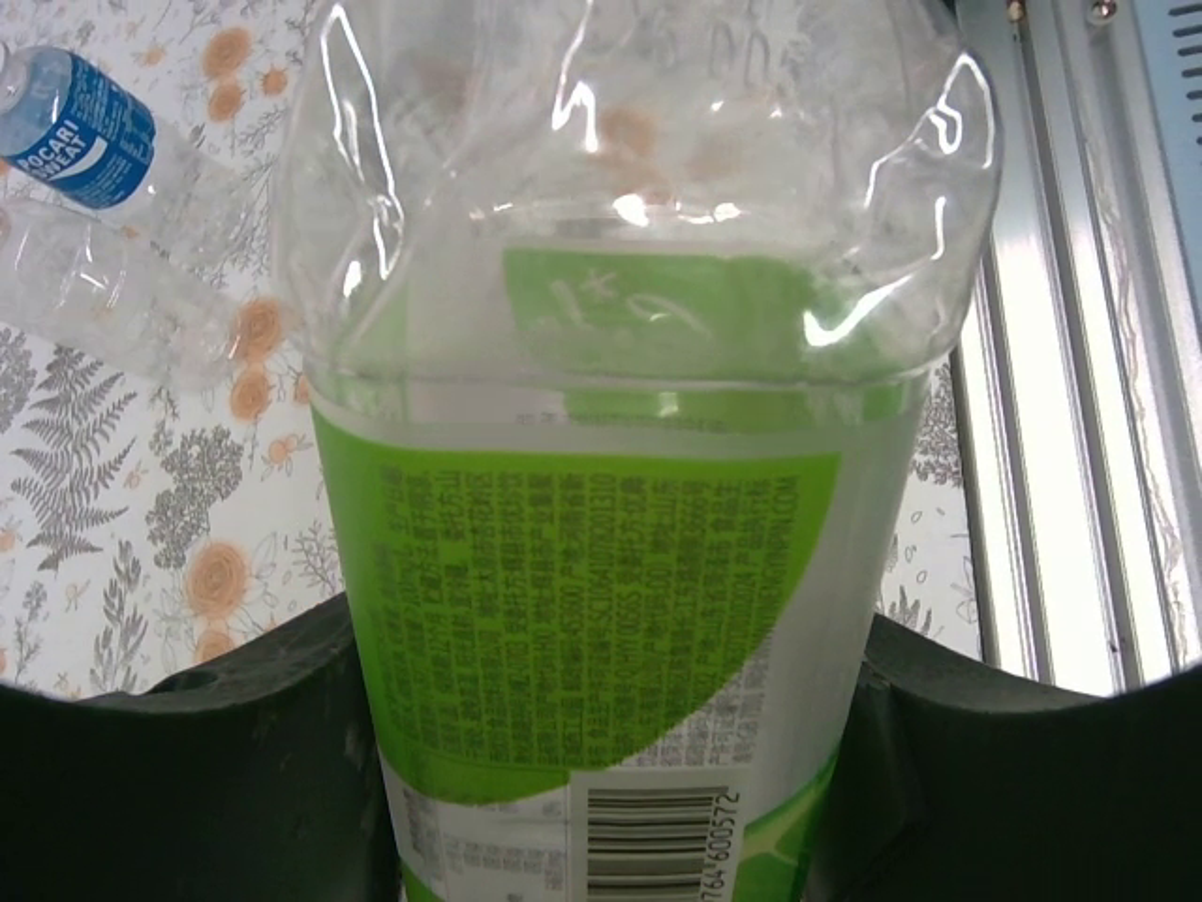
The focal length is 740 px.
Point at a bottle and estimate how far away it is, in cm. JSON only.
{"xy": [77, 132], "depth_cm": 35.4}
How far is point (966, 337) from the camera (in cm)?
31.9
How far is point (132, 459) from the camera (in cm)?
44.0
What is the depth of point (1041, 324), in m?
0.311
